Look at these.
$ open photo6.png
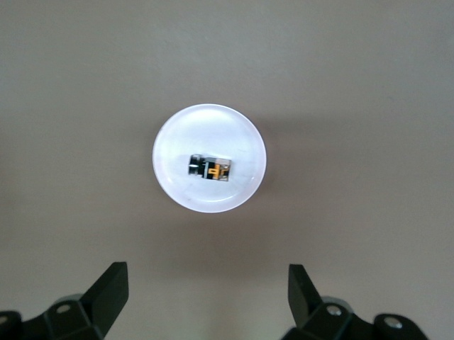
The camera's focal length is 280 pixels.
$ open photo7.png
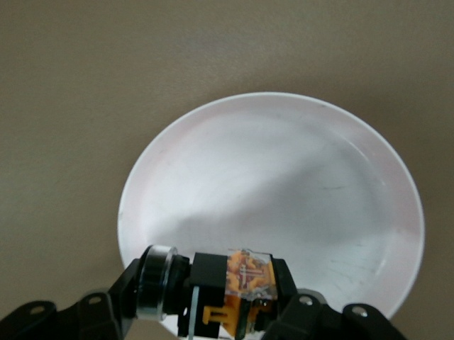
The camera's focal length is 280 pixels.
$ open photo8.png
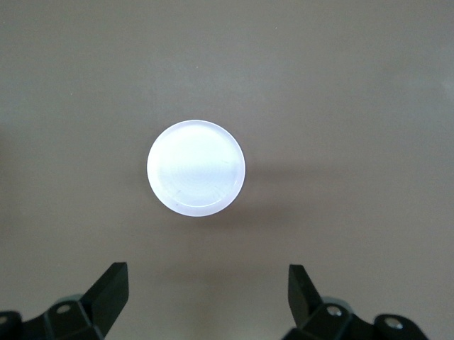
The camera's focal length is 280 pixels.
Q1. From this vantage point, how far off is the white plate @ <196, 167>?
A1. About 0.538 metres.

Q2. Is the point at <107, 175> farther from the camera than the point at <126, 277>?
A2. Yes.

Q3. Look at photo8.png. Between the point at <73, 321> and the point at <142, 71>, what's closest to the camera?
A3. The point at <73, 321>.

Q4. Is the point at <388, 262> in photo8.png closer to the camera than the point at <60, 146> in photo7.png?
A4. No.

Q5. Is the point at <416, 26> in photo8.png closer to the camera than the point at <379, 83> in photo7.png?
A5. No.

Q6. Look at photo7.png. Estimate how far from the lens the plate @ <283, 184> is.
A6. About 0.177 metres.

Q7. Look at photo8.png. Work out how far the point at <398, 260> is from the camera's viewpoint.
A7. About 0.570 metres.

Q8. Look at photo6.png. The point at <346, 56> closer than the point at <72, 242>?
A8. Yes.

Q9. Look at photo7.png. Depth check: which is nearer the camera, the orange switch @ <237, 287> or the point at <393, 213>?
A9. The orange switch @ <237, 287>.

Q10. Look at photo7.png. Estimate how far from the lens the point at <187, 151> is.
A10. About 0.175 metres.

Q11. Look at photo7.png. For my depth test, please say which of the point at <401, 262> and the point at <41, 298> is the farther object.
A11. The point at <41, 298>.

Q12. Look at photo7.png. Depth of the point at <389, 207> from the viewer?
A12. About 0.168 metres.

